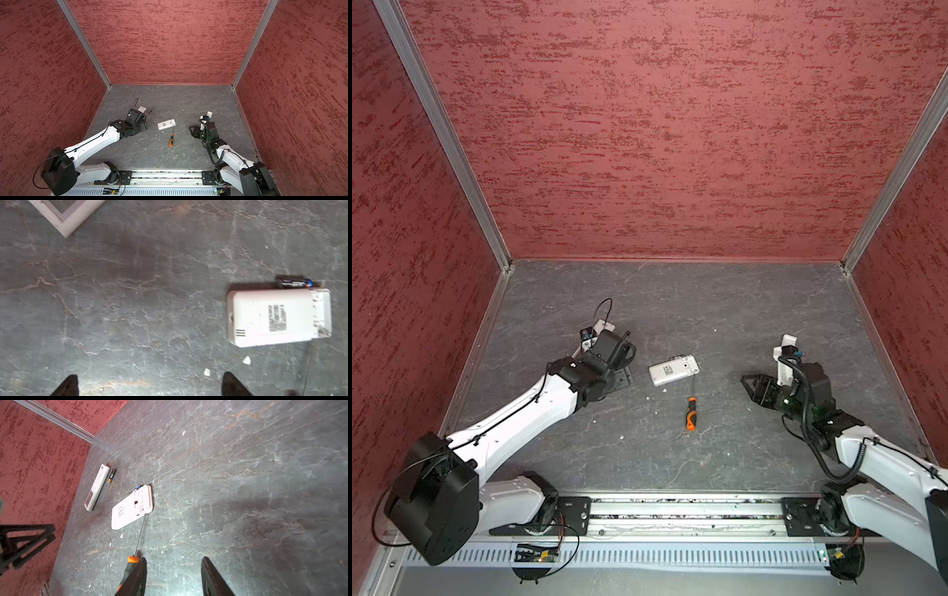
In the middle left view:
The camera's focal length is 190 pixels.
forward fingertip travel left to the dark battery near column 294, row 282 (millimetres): 129
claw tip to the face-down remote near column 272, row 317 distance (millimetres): 167
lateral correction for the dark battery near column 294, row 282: right
